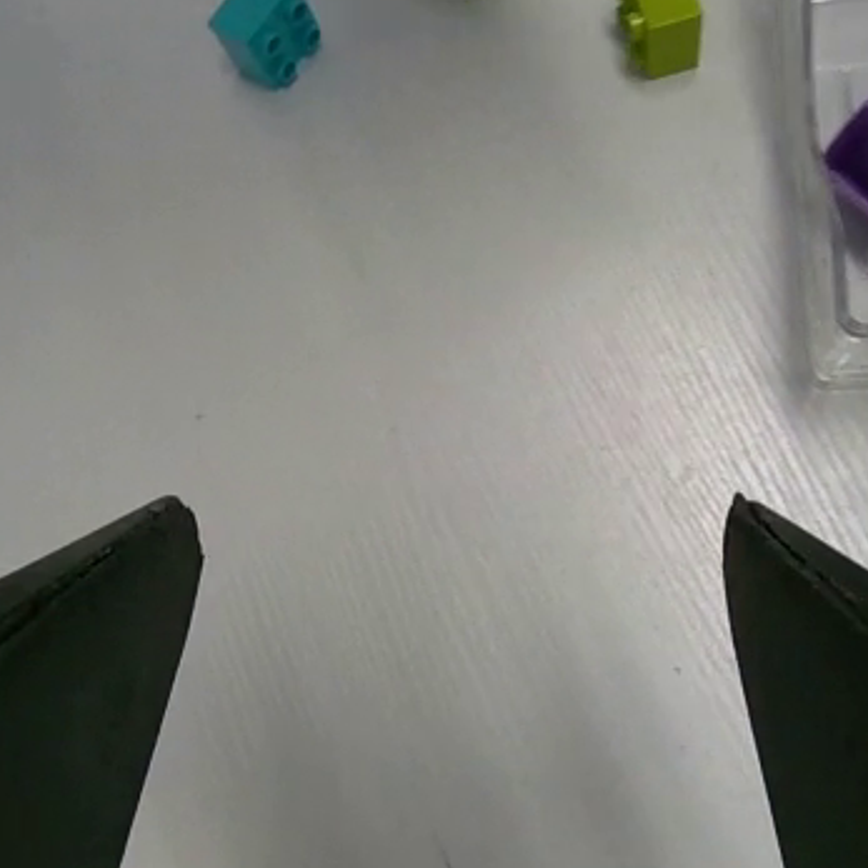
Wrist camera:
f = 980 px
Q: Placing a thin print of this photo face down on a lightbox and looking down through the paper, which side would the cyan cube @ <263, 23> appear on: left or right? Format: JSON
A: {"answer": "right"}
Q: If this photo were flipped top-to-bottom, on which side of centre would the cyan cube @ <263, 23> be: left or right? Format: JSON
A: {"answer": "left"}
